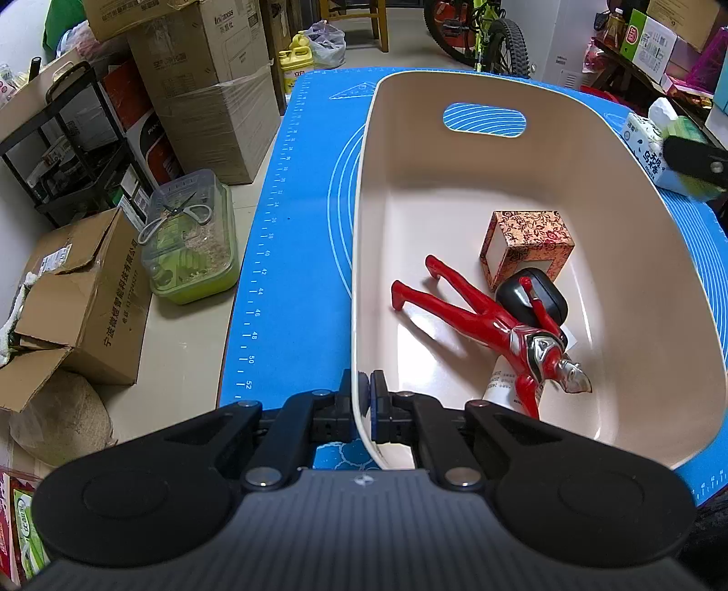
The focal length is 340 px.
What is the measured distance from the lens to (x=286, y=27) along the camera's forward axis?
115.9 centimetres

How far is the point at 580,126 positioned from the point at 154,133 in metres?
1.03

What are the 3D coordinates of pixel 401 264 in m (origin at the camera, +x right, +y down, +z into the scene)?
(0.029, -0.025, 0.267)

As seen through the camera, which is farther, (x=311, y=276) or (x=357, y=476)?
(x=311, y=276)

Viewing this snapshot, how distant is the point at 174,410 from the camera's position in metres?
0.63

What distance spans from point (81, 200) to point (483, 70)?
1230 mm

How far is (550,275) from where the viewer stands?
23.2 centimetres

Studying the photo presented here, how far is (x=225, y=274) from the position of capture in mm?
737

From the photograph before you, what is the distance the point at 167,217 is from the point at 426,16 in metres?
1.64

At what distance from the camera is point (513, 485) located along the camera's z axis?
5.3cm

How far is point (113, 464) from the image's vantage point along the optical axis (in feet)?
0.17

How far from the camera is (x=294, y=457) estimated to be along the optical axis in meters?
0.07

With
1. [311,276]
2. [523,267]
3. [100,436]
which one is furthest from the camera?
[100,436]

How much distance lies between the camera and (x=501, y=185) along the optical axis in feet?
1.00

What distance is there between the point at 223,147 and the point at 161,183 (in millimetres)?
244

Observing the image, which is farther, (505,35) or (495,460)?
(505,35)

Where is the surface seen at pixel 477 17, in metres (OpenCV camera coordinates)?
(0.387, -0.957, 0.825)

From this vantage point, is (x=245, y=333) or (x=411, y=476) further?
(x=245, y=333)

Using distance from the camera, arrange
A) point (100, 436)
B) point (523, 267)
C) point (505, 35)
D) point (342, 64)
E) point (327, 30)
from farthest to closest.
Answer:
point (342, 64) > point (327, 30) > point (505, 35) > point (100, 436) > point (523, 267)

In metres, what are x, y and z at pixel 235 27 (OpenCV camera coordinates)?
(-0.346, -0.716, 0.641)

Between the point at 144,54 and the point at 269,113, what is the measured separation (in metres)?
0.49

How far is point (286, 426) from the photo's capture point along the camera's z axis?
0.260 ft

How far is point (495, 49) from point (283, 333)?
1.07 m
